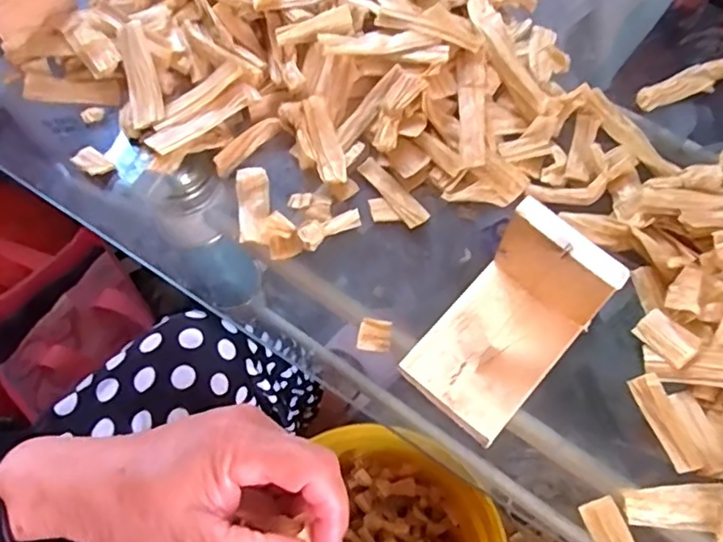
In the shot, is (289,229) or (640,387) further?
(289,229)

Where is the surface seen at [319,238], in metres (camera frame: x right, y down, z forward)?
(-0.031, -0.024, 0.435)

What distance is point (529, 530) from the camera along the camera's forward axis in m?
0.747

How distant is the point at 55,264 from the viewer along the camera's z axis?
2.241ft

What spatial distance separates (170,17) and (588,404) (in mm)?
644

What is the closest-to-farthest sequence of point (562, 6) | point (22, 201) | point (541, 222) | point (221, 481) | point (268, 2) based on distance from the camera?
point (221, 481), point (541, 222), point (268, 2), point (562, 6), point (22, 201)

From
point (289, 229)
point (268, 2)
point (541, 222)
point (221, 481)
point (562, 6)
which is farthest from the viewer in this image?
point (562, 6)

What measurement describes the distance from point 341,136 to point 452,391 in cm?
22.2

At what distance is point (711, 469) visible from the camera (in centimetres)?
37.1

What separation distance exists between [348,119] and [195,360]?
225 mm

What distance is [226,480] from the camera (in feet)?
0.799

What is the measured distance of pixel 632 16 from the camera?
0.644 meters

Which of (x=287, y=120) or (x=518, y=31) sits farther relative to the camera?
(x=518, y=31)

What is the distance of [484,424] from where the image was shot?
14.82 inches

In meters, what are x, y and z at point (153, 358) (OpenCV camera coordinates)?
(-0.139, 0.059, 0.394)

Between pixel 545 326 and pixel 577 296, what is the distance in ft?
0.121

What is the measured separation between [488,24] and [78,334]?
20.83 inches

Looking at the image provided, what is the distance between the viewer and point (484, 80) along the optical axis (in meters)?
0.479

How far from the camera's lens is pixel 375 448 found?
66.9 cm

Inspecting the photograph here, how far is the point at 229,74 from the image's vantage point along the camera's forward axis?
0.475 m

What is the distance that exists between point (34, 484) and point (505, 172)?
371 millimetres

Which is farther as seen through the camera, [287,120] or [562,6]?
[562,6]

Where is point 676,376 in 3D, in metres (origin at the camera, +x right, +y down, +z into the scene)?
(0.208, 0.070, 0.390)
